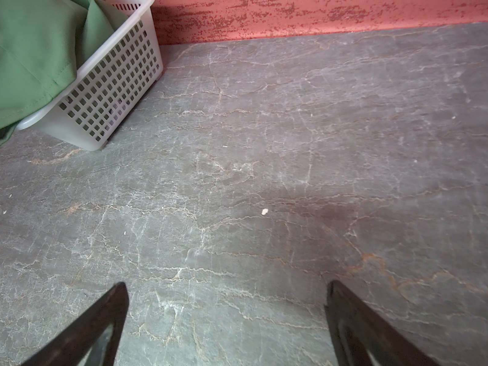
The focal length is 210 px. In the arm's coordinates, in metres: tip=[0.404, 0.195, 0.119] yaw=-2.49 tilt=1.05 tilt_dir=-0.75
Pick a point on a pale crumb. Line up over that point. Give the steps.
Pale crumb: pixel (264, 212)
Going straight down, the gripper lands at: (259, 306)
Gap right in the picture ≈ 0.013 m
Gap up in the picture ≈ 0.080 m
Picture right, in the arm's axes = (cos(yaw), sin(yaw)) = (cos(-2.49), sin(-2.49)) = (-0.795, -0.606)
Picture up, in the arm's axes = (-sin(yaw), cos(yaw)) = (0.606, -0.795)
Move = gap right × picture right + gap up × picture up = 0.013 × (-0.795, -0.606) + 0.080 × (0.606, -0.795) = (0.038, -0.071) m
Target = tip + move = (0.404, 0.195) + (0.038, -0.071) = (0.442, 0.124) m
Distance to move = √(0.038² + (-0.071)²) = 0.081 m
Lined up already (within 0.02 m)? 0.081 ≥ 0.02, so no
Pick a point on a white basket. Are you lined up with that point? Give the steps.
White basket: pixel (112, 94)
Going straight down, the gripper lands at: (259, 306)
Gap right in the picture ≈ -0.186 m
Gap up in the picture ≈ 0.250 m
Picture right, in the arm's axes = (cos(yaw), sin(yaw)) = (cos(-2.49), sin(-2.49)) = (-0.795, -0.606)
Picture up, in the arm's axes = (-sin(yaw), cos(yaw)) = (0.606, -0.795)
Move = gap right × picture right + gap up × picture up = -0.186 × (-0.795, -0.606) + 0.250 × (0.606, -0.795) = (0.299, -0.086) m
Target = tip + move = (0.404, 0.195) + (0.299, -0.086) = (0.703, 0.109) m
Distance to move = √(0.299² + (-0.086)²) = 0.311 m
Lined up (within 0.02 m)? 0.311 ≥ 0.02, so no
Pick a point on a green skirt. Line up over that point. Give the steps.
Green skirt: pixel (7, 56)
Going straight down, the gripper lands at: (259, 306)
Gap right in the picture ≈ -0.242 m
Gap up in the picture ≈ 0.221 m
Picture right, in the arm's axes = (cos(yaw), sin(yaw)) = (cos(-2.49), sin(-2.49)) = (-0.795, -0.606)
Picture up, in the arm's axes = (-sin(yaw), cos(yaw)) = (0.606, -0.795)
Move = gap right × picture right + gap up × picture up = -0.242 × (-0.795, -0.606) + 0.221 × (0.606, -0.795) = (0.326, -0.029) m
Target = tip + move = (0.404, 0.195) + (0.326, -0.029) = (0.730, 0.166) m
Distance to move = √(0.326² + (-0.029)²) = 0.327 m
Lined up already (within 0.02 m)? 0.327 ≥ 0.02, so no
